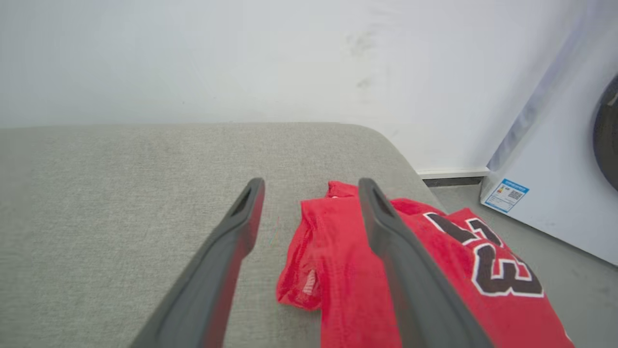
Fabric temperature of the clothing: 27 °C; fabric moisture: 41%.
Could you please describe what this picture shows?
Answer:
A red garment with black and white markings lies on a grey surface in front of two dark gripper fingers, with a pale wall behind and part of a white appliance on the right.
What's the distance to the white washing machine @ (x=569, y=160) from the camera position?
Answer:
64.8 cm.
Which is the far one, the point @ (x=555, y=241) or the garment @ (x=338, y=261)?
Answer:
The point @ (x=555, y=241).
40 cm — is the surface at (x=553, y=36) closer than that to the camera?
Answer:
No.
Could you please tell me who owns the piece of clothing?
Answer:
I can't tell from the photo.
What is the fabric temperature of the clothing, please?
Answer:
27 °C
